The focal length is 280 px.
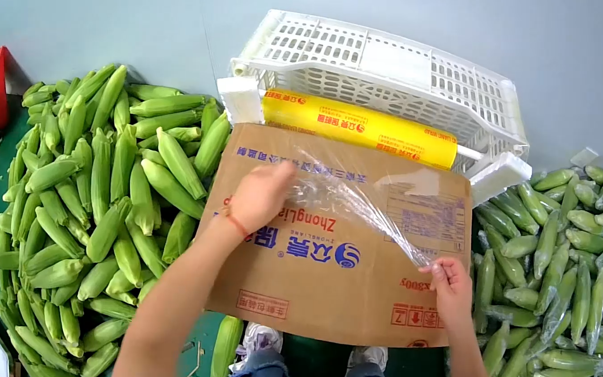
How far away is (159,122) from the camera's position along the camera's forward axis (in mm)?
691

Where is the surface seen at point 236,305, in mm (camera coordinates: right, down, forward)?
(-99, 176, 383)

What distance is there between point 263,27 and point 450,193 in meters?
0.476

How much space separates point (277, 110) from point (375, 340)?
456 mm

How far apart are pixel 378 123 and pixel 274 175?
266 mm

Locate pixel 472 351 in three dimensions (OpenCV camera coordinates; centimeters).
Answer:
(24.6, 24.6, 29.8)

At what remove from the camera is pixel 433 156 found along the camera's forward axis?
0.516m

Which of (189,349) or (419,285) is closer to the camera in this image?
(419,285)

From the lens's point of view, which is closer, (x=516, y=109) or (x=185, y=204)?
(x=516, y=109)

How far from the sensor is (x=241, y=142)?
503 millimetres

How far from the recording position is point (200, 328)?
0.620 meters

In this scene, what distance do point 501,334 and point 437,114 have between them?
58.6cm

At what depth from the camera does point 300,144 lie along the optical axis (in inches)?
19.71

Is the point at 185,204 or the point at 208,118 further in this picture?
the point at 208,118

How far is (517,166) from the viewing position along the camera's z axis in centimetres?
36.2

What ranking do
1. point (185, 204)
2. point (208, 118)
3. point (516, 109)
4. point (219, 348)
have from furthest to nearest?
point (208, 118), point (185, 204), point (219, 348), point (516, 109)

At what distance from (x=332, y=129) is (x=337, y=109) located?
1.68 inches

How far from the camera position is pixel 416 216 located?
46.1 cm

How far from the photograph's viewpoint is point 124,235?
0.551 meters

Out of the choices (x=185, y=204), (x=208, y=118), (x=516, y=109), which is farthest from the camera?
(x=208, y=118)

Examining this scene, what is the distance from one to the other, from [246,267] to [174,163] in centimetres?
36.4

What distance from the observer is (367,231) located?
17.53 inches

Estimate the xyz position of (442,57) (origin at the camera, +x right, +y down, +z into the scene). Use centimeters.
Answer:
(26.0, -24.5, 42.7)
